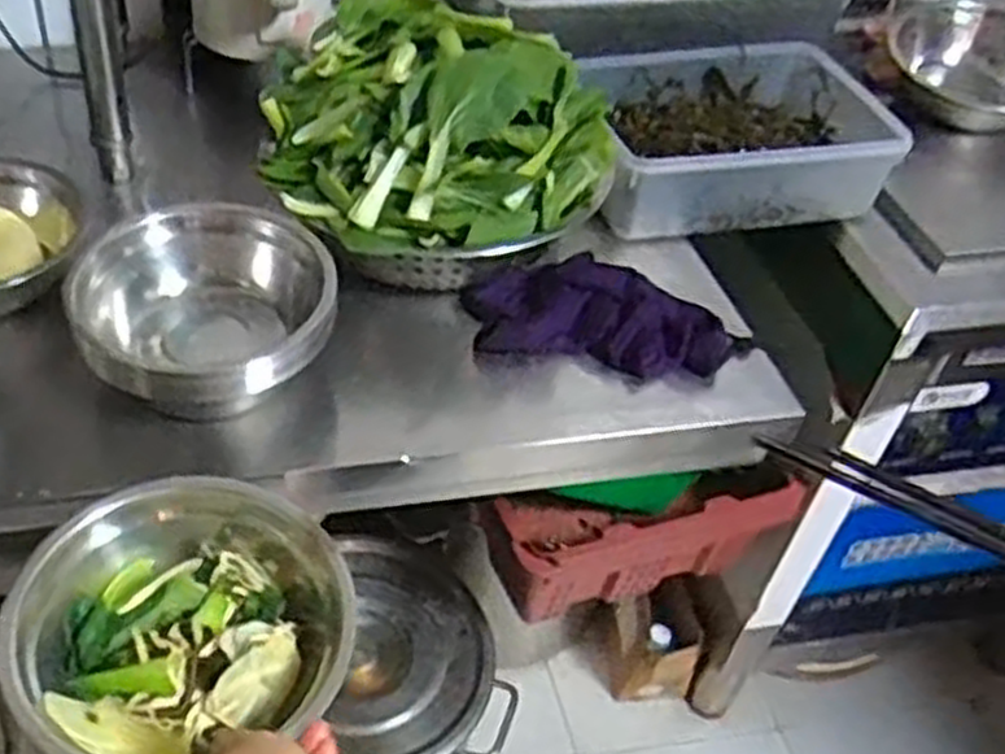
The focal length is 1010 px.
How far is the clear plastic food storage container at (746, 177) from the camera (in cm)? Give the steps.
Endpoints: (615, 165), (913, 139)
Actual size ≈ 28.7 cm
Size in the image = √((913 − 615)² + (165 − 139)²) = 299 px
Distance from the camera = focal length × actual size ÷ size in the image = 1010 × 28.7 ÷ 299 = 96.9 cm
